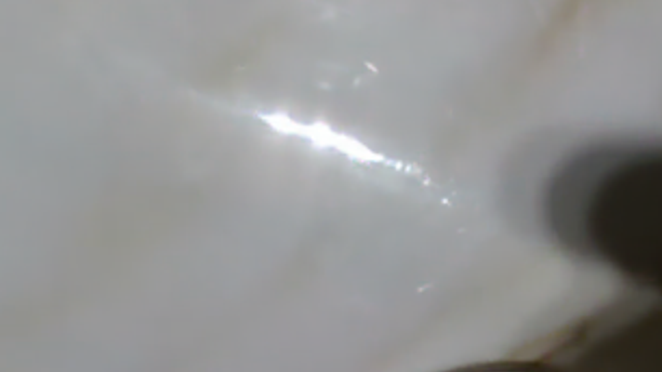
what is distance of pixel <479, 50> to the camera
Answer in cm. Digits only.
21.6

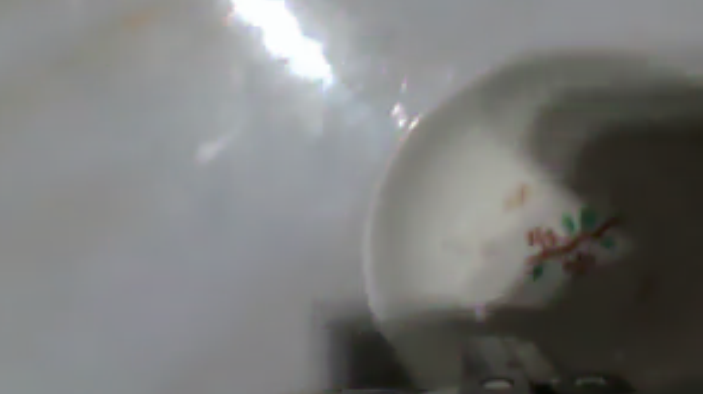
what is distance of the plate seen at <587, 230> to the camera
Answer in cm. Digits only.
27.0

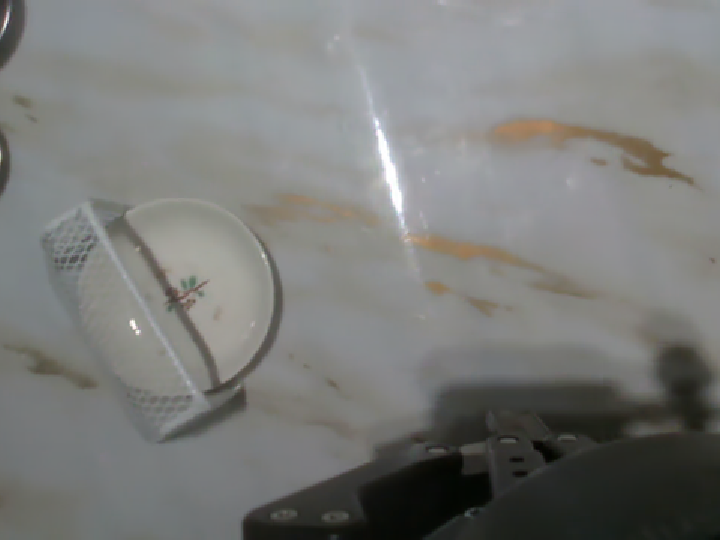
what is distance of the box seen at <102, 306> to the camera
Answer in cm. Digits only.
33.8

